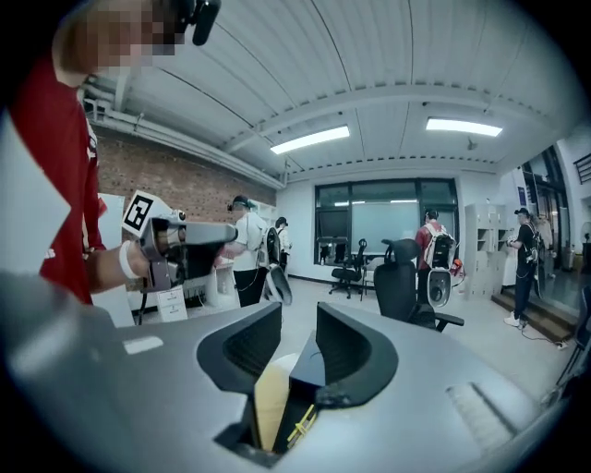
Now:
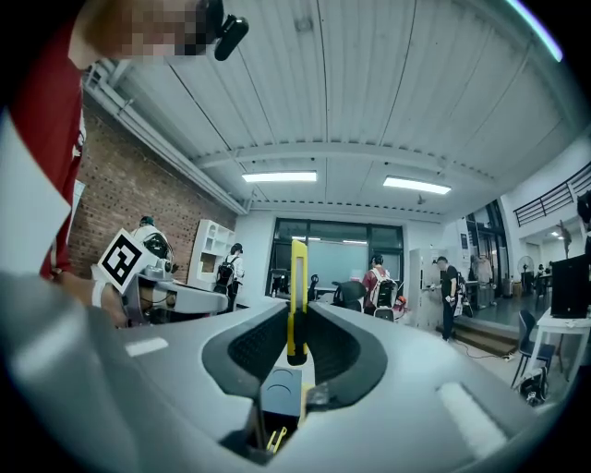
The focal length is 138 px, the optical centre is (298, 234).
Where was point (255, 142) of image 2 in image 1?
[275, 112]
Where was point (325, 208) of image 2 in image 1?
[366, 166]
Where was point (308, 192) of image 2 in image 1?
[345, 151]
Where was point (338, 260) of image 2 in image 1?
[386, 222]
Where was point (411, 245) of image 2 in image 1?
[465, 200]
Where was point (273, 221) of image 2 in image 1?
[313, 189]
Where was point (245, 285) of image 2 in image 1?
[293, 256]
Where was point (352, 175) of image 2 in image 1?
[388, 123]
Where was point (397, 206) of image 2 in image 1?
[446, 155]
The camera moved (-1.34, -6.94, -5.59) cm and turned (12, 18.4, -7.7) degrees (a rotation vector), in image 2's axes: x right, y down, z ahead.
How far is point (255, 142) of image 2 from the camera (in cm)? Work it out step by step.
Same point in image 1: (275, 112)
Lens distortion: too large to triangulate
Estimated depth ≈ 178.7 cm
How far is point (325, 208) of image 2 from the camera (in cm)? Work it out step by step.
Same point in image 1: (366, 166)
Lens distortion: too large to triangulate
Estimated depth ≈ 340.6 cm
